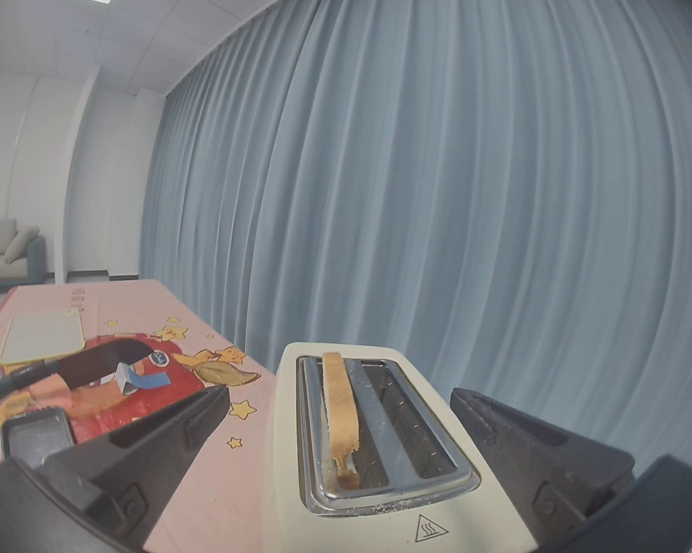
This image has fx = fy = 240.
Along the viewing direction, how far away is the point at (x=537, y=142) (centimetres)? The camera is 51.6 cm from the point at (x=537, y=142).
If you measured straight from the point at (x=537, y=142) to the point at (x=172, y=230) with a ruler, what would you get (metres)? Roughly 2.555 m in a straight line.
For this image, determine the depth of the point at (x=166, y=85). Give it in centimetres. Somewhere near 209.4 cm.
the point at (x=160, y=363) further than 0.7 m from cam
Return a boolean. False
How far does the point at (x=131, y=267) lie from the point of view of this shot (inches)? The point at (x=131, y=267) sits about 104.1 in away.
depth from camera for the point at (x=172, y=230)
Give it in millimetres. About 1871 mm.
